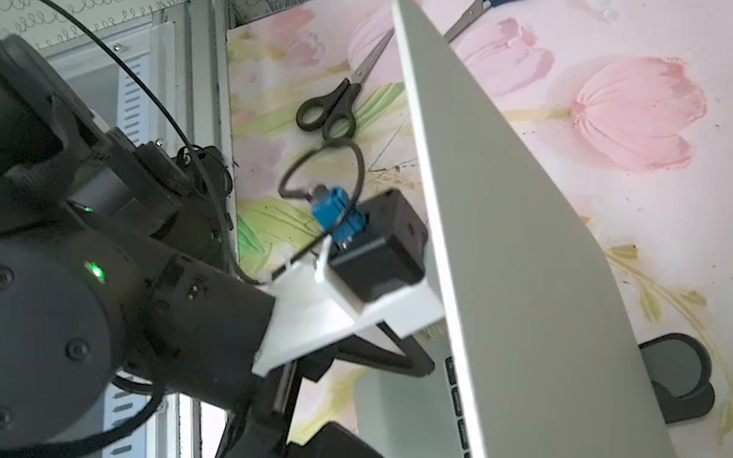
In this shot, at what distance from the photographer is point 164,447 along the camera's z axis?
440mm

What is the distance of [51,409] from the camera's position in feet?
0.566

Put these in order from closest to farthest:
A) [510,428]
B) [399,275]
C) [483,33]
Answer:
1. [510,428]
2. [399,275]
3. [483,33]

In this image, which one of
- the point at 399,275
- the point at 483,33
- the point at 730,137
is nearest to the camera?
the point at 399,275

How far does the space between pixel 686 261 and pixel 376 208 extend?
0.943 feet

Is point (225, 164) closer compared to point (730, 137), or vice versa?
point (730, 137)

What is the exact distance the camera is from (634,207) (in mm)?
413

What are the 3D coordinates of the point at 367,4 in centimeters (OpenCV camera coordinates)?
(0.5, -22.2, 59.6)

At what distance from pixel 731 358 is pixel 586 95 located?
238 millimetres

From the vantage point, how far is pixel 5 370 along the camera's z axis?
170mm

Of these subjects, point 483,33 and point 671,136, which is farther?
point 483,33

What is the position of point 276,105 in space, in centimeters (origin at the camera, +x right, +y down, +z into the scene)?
(-8.8, -11.6, 57.2)

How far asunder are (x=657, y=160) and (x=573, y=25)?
15.6cm

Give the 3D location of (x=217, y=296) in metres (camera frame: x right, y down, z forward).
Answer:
(-0.061, 0.028, 0.232)

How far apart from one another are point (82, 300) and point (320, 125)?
0.385 meters

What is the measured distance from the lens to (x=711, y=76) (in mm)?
441

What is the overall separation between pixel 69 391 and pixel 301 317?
0.293ft

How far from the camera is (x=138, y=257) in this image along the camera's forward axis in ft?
0.668

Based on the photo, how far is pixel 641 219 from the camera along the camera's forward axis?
40.8cm

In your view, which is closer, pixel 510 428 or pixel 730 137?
pixel 510 428

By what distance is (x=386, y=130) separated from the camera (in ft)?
1.700

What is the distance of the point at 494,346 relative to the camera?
96 mm

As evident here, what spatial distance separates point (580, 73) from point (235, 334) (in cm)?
39.4
